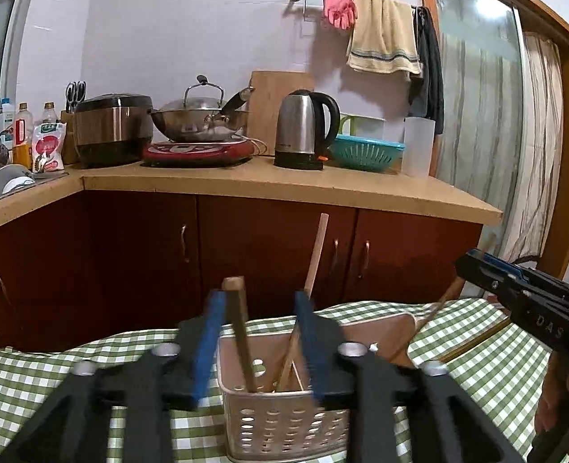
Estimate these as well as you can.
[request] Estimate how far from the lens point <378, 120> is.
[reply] Roughly 86.5 cm
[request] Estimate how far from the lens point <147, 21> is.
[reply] Roughly 90.3 cm
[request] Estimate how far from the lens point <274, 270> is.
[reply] Roughly 66.5 cm
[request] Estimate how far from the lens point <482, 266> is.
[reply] Roughly 16.2 cm
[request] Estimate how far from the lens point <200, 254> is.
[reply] Roughly 66.4 cm
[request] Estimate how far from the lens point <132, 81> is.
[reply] Roughly 101.2 cm
